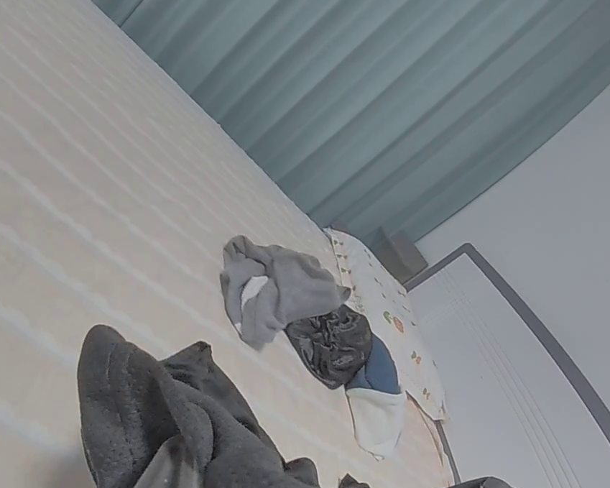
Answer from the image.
1. Tell me how far it is between the spot at pixel (547, 342) and the spot at pixel (453, 167). Report lengths in meters. Number only.
0.99
2. How far is the spot at pixel (501, 26) from me, looking through this camera? Report lengths in meters. Number only.
1.49
3. Estimate the camera's range to the spot at pixel (229, 16). Report lengths in meters. Number only.
1.37
4. depth from camera for the spot at pixel (359, 1)
Report lengths in meters. Number only.
1.40
5. How far is it from the spot at pixel (352, 67) over to the spot at pixel (359, 1)? Report lengths in meters. Number only.
0.28
